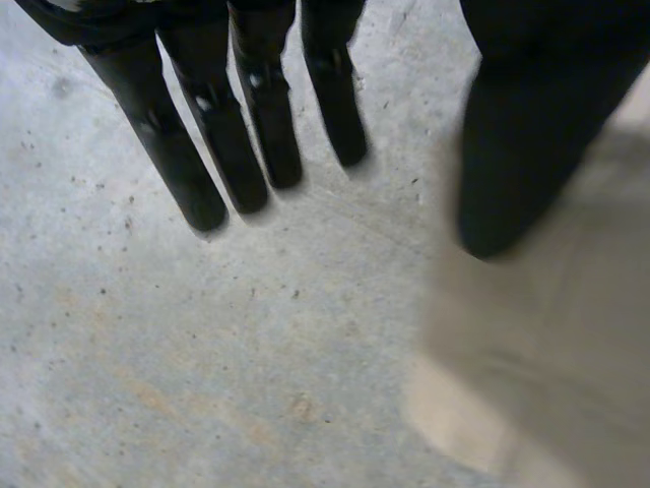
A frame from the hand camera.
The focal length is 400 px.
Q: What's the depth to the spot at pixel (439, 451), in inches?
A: 17.7 in
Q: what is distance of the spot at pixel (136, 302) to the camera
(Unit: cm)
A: 56.2 cm
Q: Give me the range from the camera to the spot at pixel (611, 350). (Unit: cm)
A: 44.7 cm
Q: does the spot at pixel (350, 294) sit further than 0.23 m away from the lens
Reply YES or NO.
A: YES
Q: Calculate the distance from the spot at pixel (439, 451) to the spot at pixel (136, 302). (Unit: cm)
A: 44.0 cm
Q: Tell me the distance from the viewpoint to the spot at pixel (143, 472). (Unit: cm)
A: 50.1 cm
